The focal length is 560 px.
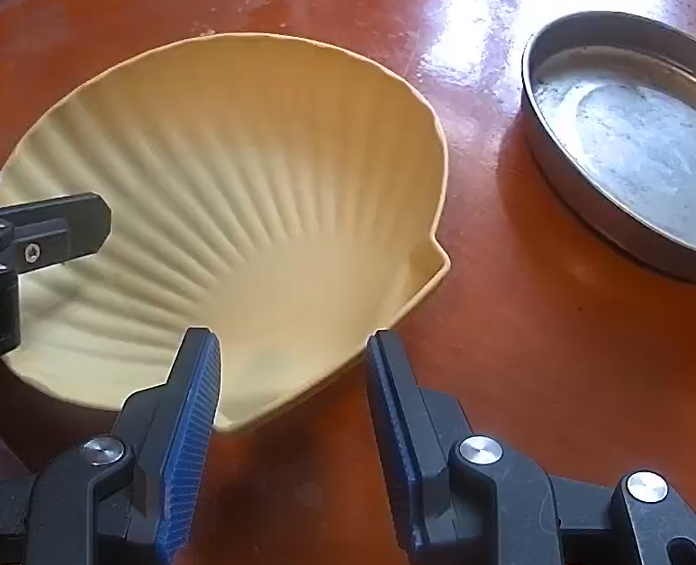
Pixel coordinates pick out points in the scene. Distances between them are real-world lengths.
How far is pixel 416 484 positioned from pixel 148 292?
11.3 cm

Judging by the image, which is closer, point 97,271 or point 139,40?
point 97,271

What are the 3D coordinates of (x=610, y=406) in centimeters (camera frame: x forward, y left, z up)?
(15.2, -7.9, -3.9)

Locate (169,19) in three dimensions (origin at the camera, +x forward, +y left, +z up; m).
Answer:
(0.251, 0.091, 0.134)

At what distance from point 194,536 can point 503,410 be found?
9.1cm

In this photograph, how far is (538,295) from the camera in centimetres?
17.1

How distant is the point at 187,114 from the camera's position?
0.188 metres

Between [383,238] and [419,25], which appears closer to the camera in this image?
[383,238]

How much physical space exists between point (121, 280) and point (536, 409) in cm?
13.1

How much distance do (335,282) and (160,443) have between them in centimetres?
8.7

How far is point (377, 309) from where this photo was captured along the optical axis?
0.153 metres

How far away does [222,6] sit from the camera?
0.837 ft

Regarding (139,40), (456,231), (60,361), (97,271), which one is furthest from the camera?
(139,40)

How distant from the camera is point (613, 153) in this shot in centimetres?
20.0

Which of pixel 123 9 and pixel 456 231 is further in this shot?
pixel 123 9

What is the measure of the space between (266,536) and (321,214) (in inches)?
3.90

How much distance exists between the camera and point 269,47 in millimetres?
190

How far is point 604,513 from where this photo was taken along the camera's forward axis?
0.077 m

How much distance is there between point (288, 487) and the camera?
0.142 meters

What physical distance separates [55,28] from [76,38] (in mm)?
23

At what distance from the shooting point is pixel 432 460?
3.34 inches

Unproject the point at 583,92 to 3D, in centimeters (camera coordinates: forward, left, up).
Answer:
(21.7, -10.5, 7.9)

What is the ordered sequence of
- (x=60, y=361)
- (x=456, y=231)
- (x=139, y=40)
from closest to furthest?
(x=60, y=361) → (x=456, y=231) → (x=139, y=40)
